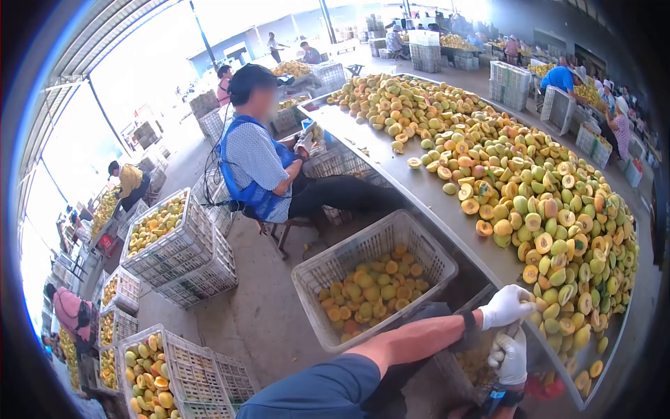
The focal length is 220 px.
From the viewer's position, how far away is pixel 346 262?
0.904 m

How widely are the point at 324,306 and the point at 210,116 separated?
2.432 meters

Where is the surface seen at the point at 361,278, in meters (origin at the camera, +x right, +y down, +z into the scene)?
(0.077, 0.252, 0.842)

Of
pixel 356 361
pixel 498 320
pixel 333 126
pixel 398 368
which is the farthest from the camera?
pixel 333 126

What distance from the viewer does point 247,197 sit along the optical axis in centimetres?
87.8

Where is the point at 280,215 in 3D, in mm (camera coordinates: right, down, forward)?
(-275, -2, 927)

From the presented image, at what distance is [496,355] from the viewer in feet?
0.866

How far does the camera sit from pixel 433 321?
340mm

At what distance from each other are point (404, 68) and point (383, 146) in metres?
2.615

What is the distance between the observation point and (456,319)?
327 mm

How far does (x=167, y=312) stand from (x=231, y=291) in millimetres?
552

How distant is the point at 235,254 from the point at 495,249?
1.317 m

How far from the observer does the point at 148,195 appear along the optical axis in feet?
5.691

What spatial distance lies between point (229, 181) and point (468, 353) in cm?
115.5

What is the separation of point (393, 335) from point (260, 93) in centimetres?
94.0

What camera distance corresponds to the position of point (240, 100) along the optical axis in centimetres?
70.1

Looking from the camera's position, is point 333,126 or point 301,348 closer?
point 301,348

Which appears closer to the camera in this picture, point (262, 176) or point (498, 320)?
point (498, 320)

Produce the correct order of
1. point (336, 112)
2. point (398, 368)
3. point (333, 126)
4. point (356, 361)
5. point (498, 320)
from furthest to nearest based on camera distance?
1. point (336, 112)
2. point (333, 126)
3. point (398, 368)
4. point (498, 320)
5. point (356, 361)

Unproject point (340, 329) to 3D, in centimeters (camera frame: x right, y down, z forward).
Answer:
(-0.8, 48.2, 82.3)

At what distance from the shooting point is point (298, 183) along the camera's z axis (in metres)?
0.934

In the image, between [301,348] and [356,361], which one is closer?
[356,361]

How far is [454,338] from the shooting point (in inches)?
12.22
